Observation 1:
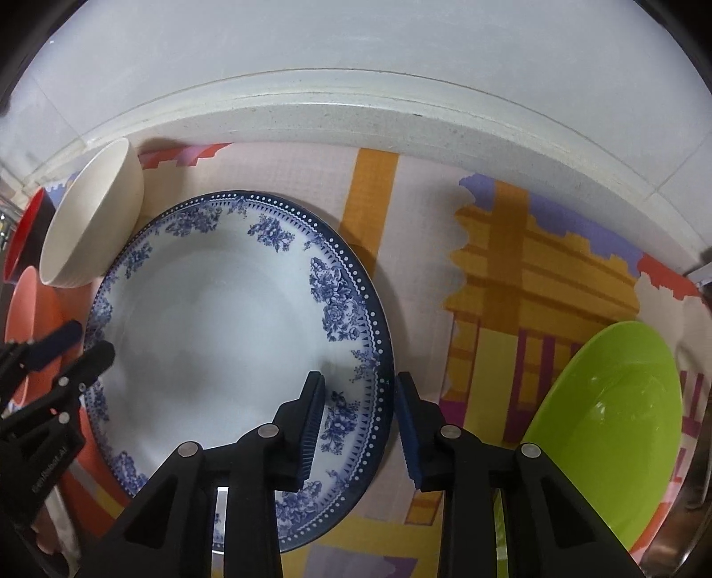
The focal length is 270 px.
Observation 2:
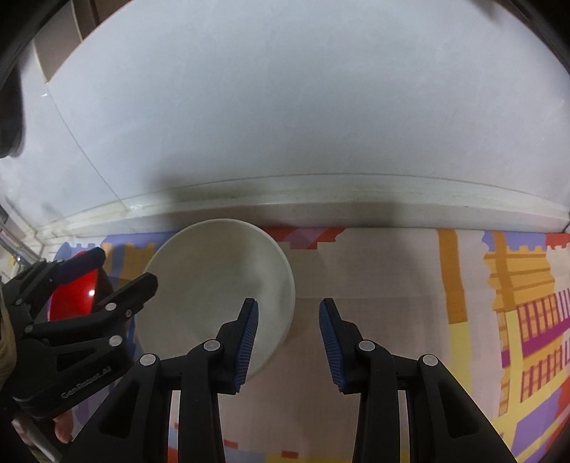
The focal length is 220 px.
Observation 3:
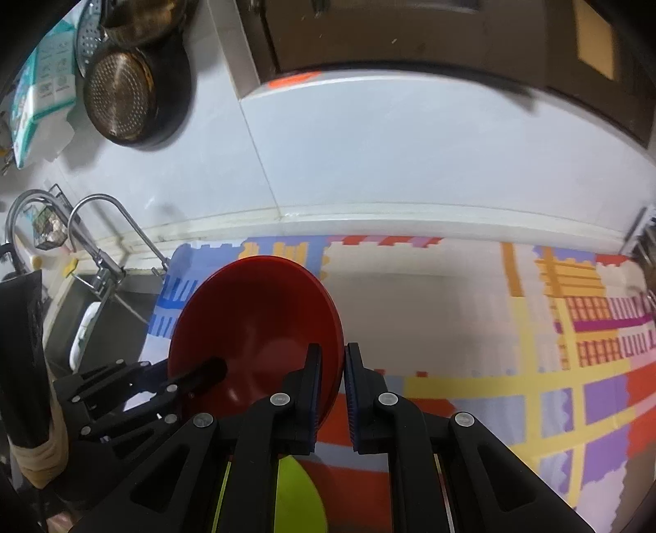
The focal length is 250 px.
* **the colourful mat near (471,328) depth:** 0.269 metres.
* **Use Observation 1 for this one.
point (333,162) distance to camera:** 0.166 metres.
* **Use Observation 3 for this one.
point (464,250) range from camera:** 0.327 metres.
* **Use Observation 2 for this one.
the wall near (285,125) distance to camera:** 0.134 metres.
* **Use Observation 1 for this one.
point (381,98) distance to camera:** 0.136 metres.
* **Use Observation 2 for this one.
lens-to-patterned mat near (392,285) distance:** 0.167 metres.
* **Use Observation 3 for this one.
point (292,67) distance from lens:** 0.234 metres.
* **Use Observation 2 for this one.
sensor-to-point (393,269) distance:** 0.173 metres.
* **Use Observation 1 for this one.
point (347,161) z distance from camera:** 0.166 metres.
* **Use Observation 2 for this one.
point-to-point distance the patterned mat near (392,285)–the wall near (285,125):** 0.150 metres.
